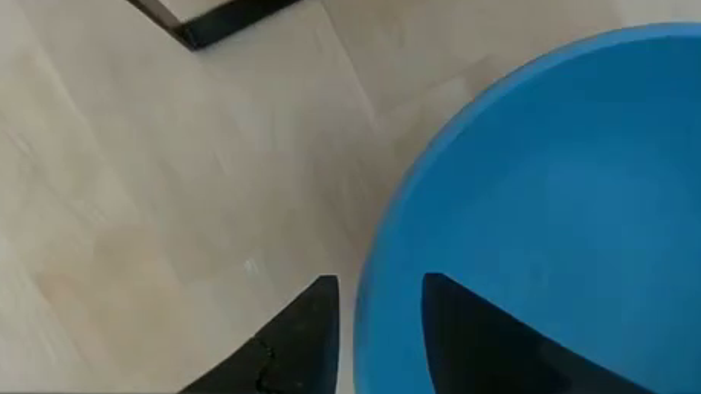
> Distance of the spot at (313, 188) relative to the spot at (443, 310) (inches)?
3.9 inches.
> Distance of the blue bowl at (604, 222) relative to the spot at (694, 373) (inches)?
2.3 inches.
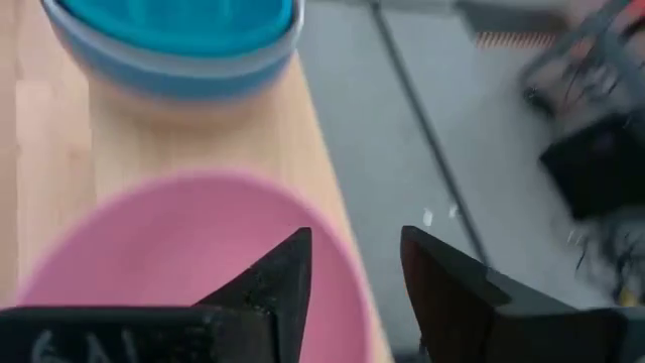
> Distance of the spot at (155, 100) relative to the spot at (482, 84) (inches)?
92.8 inches.
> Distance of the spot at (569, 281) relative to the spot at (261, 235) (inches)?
81.1 inches.
